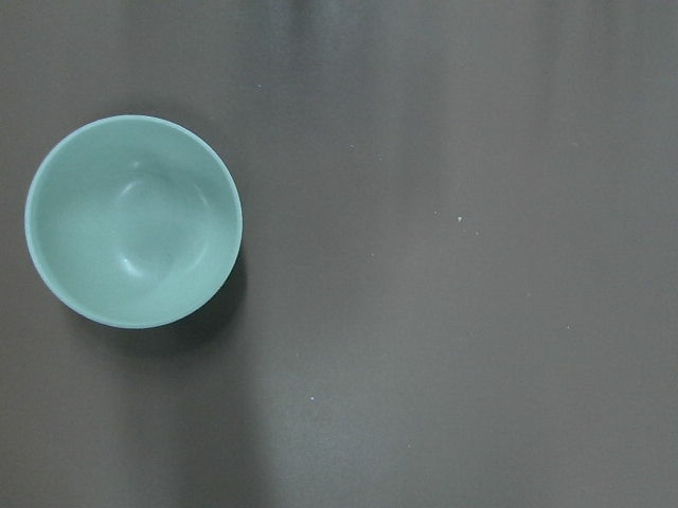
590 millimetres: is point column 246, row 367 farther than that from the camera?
no
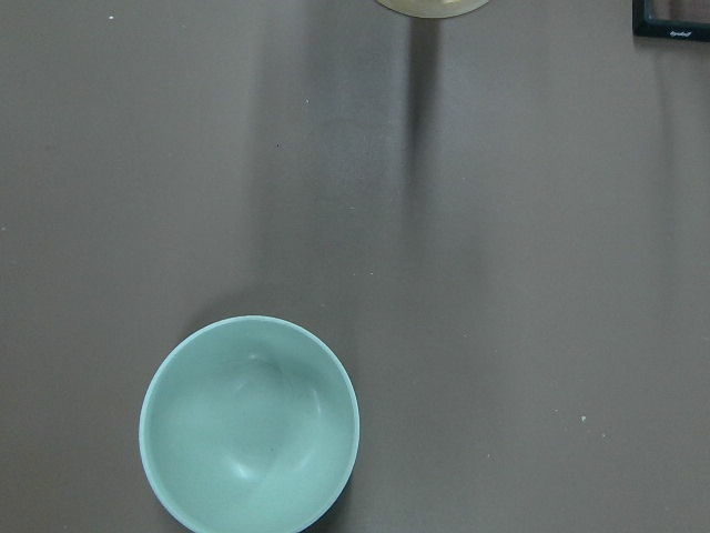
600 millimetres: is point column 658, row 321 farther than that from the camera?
no
